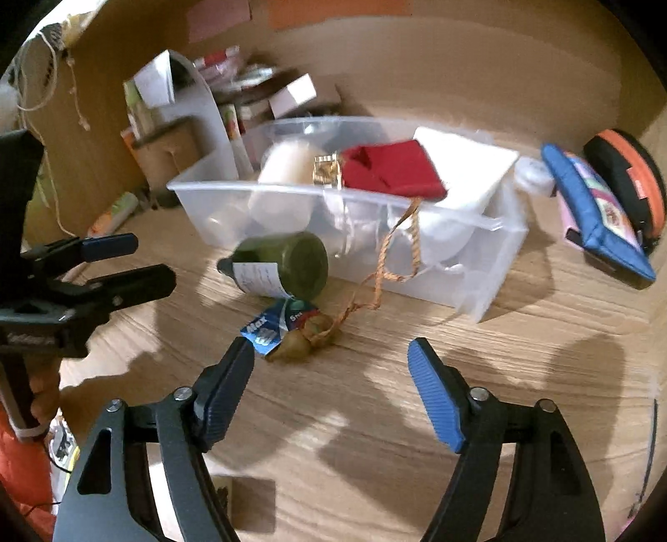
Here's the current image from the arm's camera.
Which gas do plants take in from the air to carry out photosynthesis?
Plants take in carbon dioxide for photosynthesis.
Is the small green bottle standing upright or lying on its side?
Lying on its side
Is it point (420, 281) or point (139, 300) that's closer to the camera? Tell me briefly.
Point (139, 300), I think.
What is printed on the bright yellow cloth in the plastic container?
The cloth there is red, not yellow.
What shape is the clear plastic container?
It is a rectangular box with an open top.
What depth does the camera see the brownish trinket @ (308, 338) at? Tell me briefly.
14.6 cm, roughly.
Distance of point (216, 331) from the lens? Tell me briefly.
I'd estimate 17.1 cm.
